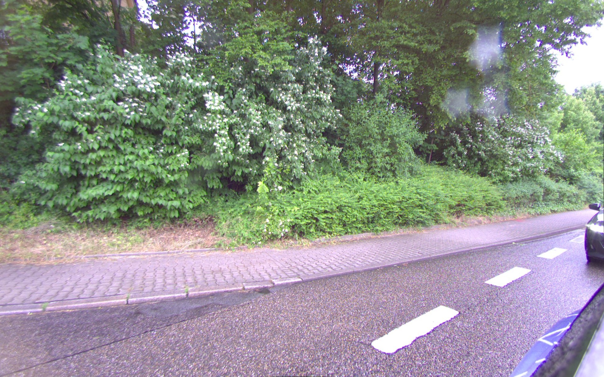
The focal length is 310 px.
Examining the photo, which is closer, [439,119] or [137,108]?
[137,108]

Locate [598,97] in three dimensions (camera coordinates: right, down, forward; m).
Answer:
(34.03, -9.51, 35.40)

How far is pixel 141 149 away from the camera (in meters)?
5.75

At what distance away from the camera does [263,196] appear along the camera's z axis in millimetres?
6751

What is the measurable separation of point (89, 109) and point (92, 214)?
6.40ft

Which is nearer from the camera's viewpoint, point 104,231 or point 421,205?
point 104,231

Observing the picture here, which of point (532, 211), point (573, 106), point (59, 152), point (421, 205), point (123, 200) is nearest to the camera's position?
point (59, 152)

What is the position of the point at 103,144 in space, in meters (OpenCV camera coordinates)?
(-3.55, -0.71, 5.68)

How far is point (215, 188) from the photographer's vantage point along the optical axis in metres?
7.59

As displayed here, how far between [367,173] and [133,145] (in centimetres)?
606

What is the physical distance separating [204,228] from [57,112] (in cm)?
334

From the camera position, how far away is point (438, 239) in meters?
7.77

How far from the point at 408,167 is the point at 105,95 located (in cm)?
786

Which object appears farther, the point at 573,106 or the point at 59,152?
the point at 573,106

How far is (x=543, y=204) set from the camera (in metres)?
13.8

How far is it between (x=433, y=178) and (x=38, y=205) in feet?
34.3

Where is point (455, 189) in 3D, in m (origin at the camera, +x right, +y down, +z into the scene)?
(5.07, 0.14, 10.09)

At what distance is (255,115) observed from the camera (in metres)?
6.61

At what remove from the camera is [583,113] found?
30.5 metres

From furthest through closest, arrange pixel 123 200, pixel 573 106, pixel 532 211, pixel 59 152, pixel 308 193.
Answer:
pixel 573 106 > pixel 532 211 > pixel 308 193 > pixel 123 200 > pixel 59 152

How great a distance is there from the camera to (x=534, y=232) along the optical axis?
29.4 feet

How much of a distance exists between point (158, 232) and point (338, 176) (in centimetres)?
483

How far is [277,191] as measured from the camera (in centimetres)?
729
